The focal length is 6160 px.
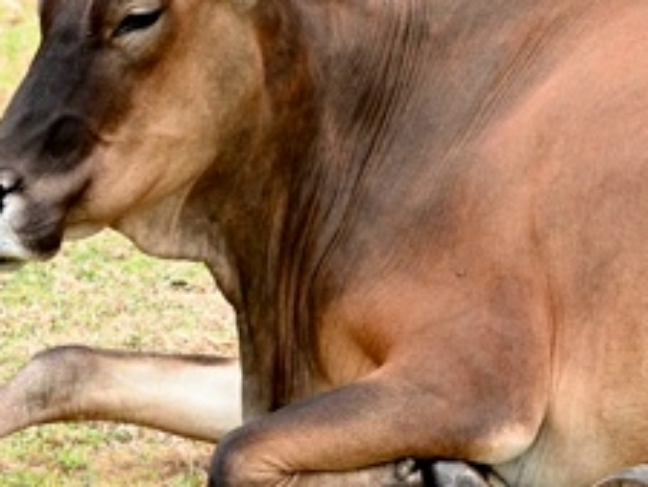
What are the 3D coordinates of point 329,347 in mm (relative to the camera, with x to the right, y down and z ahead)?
(12, 213, 12643)

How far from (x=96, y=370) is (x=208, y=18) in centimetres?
101

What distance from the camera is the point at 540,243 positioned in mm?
12006

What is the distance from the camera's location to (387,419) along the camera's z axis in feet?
37.9

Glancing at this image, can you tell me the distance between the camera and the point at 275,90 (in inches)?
508

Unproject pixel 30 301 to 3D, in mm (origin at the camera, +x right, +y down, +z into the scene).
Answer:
(-761, 149, 15947)

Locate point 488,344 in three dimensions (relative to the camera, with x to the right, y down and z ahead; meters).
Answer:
(0.31, 0.19, 11.80)

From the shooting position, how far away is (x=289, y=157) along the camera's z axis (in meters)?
13.0

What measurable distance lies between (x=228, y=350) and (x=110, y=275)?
1695 mm

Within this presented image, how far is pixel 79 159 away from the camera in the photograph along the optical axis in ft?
39.7

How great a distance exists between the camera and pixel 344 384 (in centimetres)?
1225

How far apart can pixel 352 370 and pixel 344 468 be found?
0.77 metres

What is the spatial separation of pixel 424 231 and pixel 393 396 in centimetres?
84

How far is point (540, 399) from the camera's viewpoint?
1177 centimetres

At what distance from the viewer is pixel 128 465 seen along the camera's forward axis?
1291 cm

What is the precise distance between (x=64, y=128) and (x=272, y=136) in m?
0.92

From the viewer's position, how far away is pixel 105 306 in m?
15.7

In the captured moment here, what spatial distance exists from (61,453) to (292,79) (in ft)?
3.10
